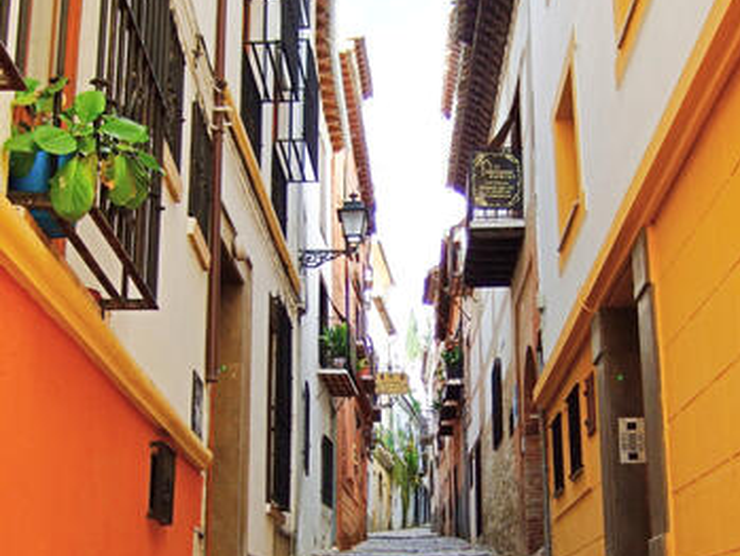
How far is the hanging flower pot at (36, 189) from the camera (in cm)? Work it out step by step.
Edge pixels: (37, 151), (49, 239)
Physical size ≈ 28.4 cm
Size in pixels = √((49 - 37)² + (239 - 151)²) = 89 px
Focal length ≈ 1060 px
Depth = focal length × physical size / size in pixels = 1060 × 28.4 / 89 = 338.2 cm
